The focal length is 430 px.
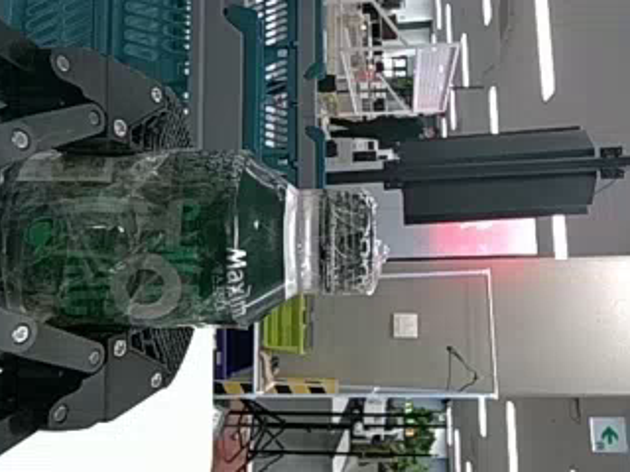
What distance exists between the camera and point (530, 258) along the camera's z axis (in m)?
2.124

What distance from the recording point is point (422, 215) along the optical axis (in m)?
1.639

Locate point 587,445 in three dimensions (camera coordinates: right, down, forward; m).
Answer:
(1.865, 1.438, 2.766)

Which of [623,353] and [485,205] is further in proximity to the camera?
[623,353]

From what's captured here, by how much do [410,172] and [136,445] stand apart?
4.010 feet

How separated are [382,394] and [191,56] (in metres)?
1.940

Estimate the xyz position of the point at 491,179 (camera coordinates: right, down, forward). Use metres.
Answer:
(0.647, -0.206, 1.519)

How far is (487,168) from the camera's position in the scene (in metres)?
1.488

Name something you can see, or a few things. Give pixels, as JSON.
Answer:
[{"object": "crate", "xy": [136, 48]}, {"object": "clear bottle", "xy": [152, 236]}]

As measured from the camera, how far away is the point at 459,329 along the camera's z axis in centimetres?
212.9

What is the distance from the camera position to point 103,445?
1.748 feet

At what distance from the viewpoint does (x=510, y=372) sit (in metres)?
2.065

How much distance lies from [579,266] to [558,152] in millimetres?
898

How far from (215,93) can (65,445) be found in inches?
16.12

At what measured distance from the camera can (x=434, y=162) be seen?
5.045 feet

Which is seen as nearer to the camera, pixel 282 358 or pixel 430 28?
pixel 282 358

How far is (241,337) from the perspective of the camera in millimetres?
2157

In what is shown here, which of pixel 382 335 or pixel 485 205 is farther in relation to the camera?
pixel 382 335
